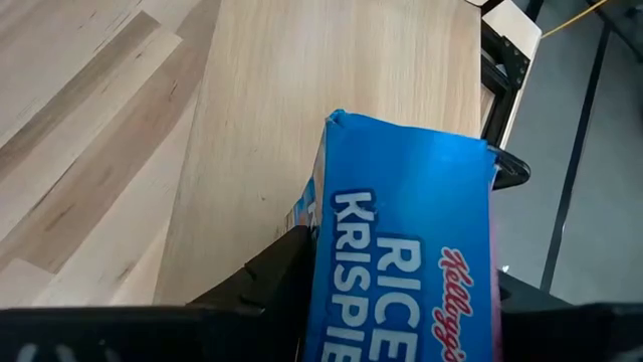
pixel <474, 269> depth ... 6 centimetres.
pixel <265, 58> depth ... 19 centimetres.
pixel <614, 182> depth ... 205 centimetres.
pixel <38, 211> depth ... 25 centimetres.
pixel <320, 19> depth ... 21 centimetres.
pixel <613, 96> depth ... 223 centimetres.
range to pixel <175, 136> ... 30 centimetres.
